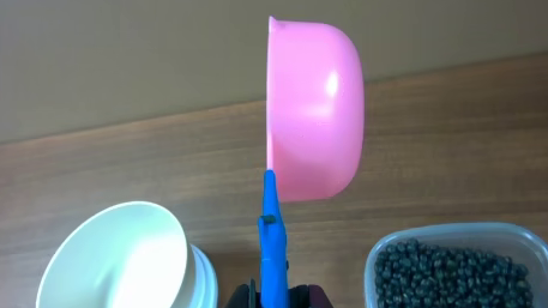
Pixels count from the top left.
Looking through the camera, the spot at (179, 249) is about 45.2 cm away.
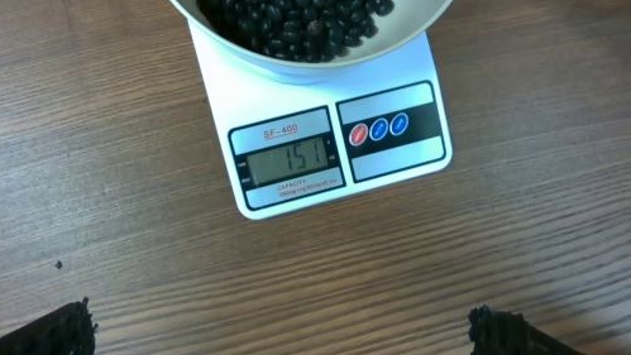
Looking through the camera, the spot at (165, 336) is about 27.4 cm away.
